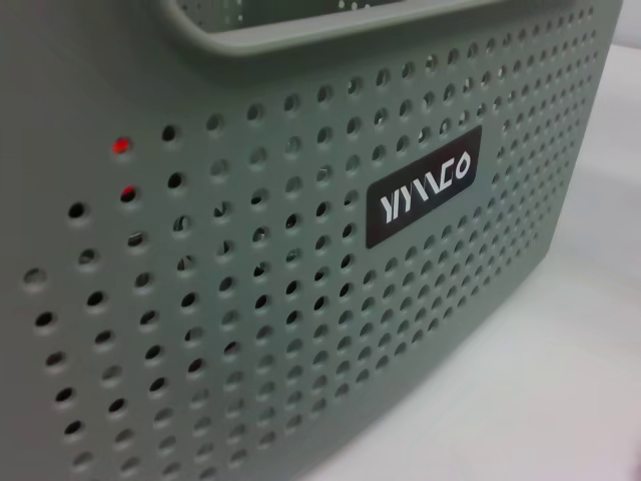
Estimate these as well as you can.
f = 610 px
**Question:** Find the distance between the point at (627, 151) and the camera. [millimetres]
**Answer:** 494mm

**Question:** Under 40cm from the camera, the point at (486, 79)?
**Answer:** Yes

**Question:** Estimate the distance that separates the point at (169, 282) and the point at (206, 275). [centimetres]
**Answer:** 1.0cm

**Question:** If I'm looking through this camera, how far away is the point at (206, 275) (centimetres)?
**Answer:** 14.1cm

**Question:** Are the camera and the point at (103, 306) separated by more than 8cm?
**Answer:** Yes

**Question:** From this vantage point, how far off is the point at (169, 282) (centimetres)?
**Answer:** 13.5cm

